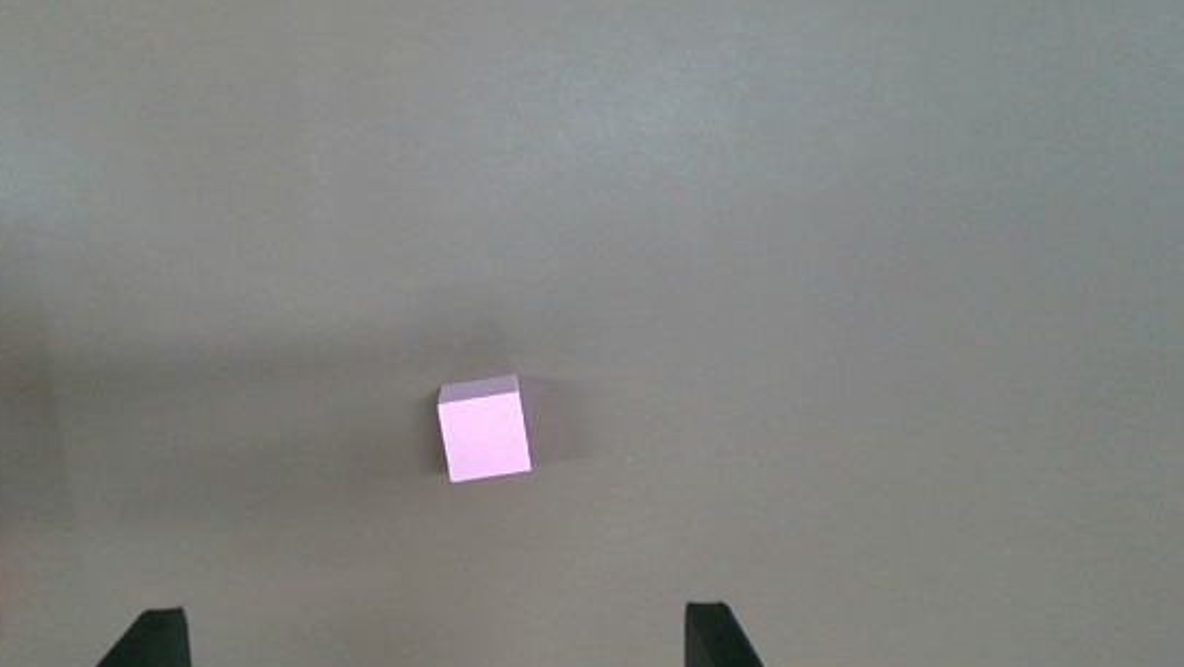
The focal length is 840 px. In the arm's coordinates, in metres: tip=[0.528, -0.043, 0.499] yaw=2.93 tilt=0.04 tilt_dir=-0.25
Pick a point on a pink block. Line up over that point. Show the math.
Pink block: at (481, 409)
Going straight down, the gripper lands at: (497, 317)
Error right in the picture ≈ -0.011 m
Error up in the picture ≈ -0.061 m
Picture right, in the arm's axes = (cos(yaw), sin(yaw)) = (cos(2.93), sin(2.93)) = (-0.978, 0.210)
Picture up, in the arm's axes = (-sin(yaw), cos(yaw)) = (-0.210, -0.978)
Move = error right · picture right + error up · picture up = -0.011 · (-0.978, 0.210) + (-0.061) · (-0.210, -0.978) = (0.024, 0.057) m
New position = tip + move = (0.528, -0.043) + (0.024, 0.057) = (0.552, 0.014) m
Length of the move = √(0.024² + 0.057²) = 0.062 m
Lined up to begin with (within 0.02 m)? 0.062 ≥ 0.02, so no
